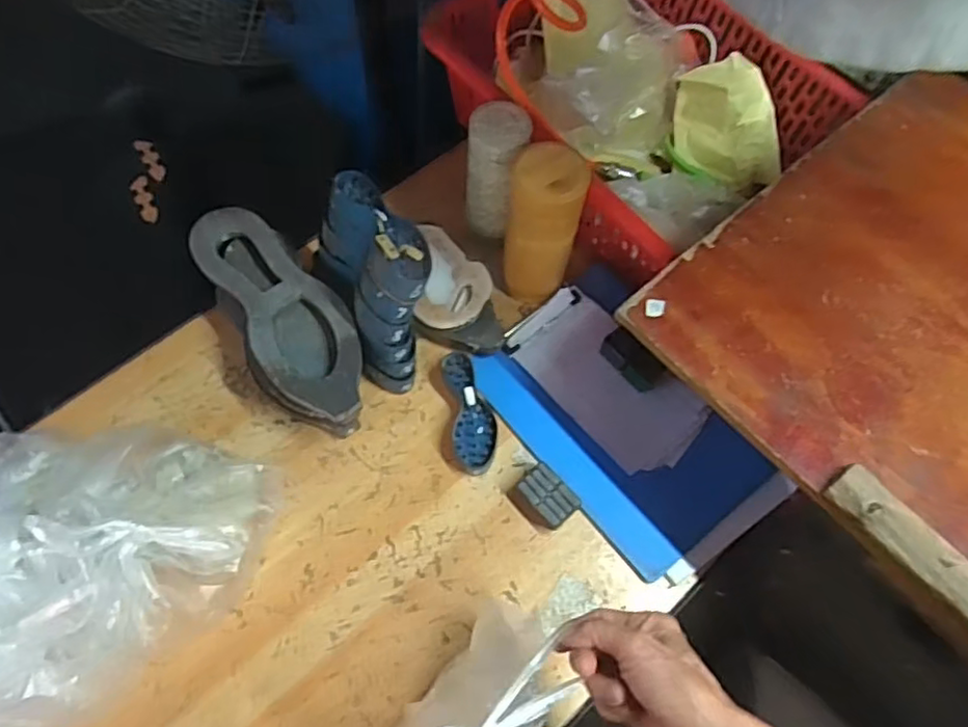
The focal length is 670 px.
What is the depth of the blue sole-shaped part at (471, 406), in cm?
75.4
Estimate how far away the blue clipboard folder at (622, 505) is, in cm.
75.5
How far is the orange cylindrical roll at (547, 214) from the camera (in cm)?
74.7
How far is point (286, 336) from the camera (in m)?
0.702
